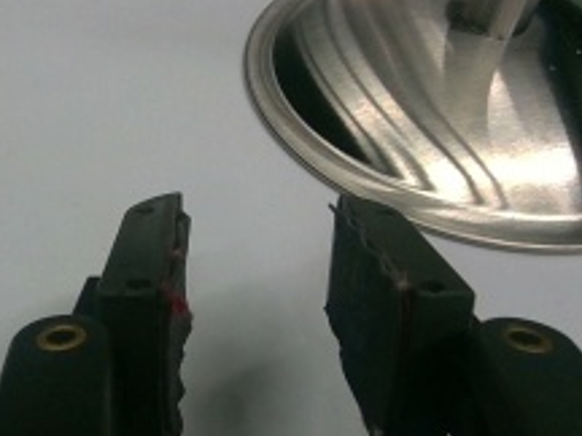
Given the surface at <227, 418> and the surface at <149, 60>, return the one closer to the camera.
Pretty sure it's the surface at <227, 418>.
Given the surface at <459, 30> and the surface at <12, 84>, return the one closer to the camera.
Pretty sure it's the surface at <12, 84>.
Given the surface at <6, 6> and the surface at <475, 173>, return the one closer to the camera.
Pretty sure it's the surface at <475, 173>.
